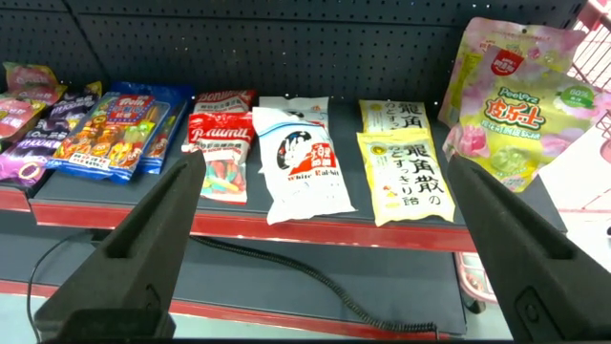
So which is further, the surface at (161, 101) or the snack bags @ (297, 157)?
the surface at (161, 101)

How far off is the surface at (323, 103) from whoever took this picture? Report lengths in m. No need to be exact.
about 0.64 m

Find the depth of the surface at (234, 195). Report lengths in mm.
about 509 mm

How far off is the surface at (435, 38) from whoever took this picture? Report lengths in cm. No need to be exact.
about 55 cm

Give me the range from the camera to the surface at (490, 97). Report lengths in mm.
about 464 mm

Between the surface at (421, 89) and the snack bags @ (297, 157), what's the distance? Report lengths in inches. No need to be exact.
about 12 in

